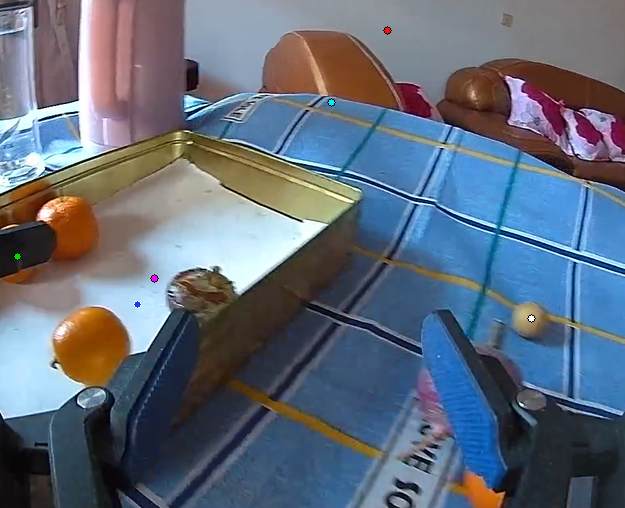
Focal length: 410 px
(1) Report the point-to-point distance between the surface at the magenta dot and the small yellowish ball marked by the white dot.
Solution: roughly 0.246 meters
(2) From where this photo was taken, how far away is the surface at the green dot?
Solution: roughly 0.129 meters
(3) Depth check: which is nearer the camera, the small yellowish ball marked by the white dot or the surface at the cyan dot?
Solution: the small yellowish ball marked by the white dot
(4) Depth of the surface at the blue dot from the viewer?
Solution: roughly 0.229 meters
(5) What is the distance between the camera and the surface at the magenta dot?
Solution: roughly 0.251 meters
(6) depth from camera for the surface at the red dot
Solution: roughly 2.246 meters
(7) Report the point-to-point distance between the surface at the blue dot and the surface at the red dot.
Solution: roughly 2.525 meters
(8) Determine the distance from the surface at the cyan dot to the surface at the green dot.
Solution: roughly 0.387 meters
